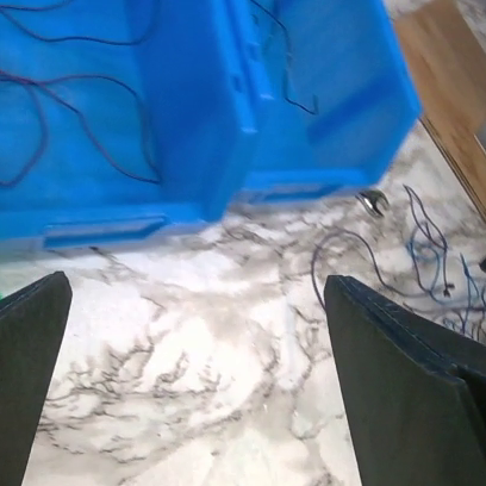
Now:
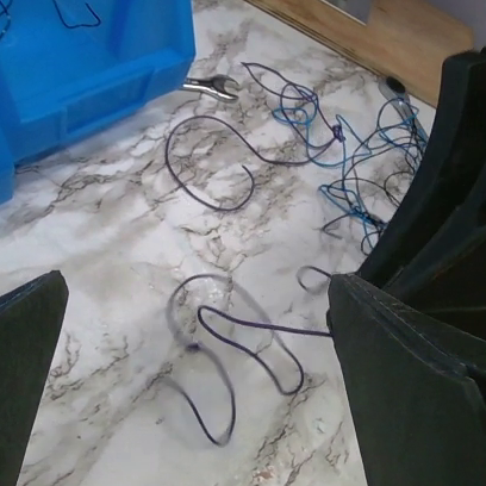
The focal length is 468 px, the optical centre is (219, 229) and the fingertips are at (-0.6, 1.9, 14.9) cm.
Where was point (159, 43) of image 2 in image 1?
[356, 161]
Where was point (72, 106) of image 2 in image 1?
[276, 190]
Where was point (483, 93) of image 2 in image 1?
out of view
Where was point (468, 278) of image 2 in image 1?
out of view
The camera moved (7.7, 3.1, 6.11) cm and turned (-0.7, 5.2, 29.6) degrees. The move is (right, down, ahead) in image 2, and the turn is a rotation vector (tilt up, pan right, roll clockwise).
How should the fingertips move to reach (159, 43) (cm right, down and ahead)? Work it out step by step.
In image 1: (356, 161)
Lens distortion: small
Without the rotation = (356, 161) rotated by (0.7, -5.2, -29.6) degrees = (261, 109)
Disparity in x = 261 − 159 = 102 px
Pixels from centre = 261 − 219 = 42 px
Depth = (focal length × move right − pixels from centre × move ahead) / disparity = (468 × 7.7 − 42 × 6.11) / 102 = (3603.6 − 256.62) / 102 = 3346.98 / 102 = 32.8 cm
Right of the camera ≈ -4.3 cm
Down from the camera ≈ -13.1 cm
From the fingertips = (right, down, depth) − fingertips = (-4.3, -13.1, 32.8) − (-0.6, 1.9, 14.9) = (-3.7, -15.0, 17.9) cm
Would the fingertips close on that exact spot? no
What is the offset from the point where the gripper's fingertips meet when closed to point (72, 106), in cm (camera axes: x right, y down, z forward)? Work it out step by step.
In image 1: (276, 190)
Lens distortion: small
Without the rotation = (276, 190) rotated by (0.7, -5.2, -29.6) degrees = (207, 172)
Disparity in x = 207 − 72 = 135 px
Pixels from centre = 207 − 219 = -12 px
Depth = (focal length × move right − pixels from centre × move ahead) / disparity = (468 × 7.7 − (-12) × 6.11) / 135 = (3603.6 − (-73.32)) / 135 = 3676.92 / 135 = 27.2 cm
Right of the camera ≈ -8.7 cm
Down from the camera ≈ -7.2 cm
From the fingertips = (right, down, depth) − fingertips = (-8.7, -7.2, 27.2) − (-0.6, 1.9, 14.9) = (-8.1, -9.1, 12.3) cm
Would the fingertips close on that exact spot? no
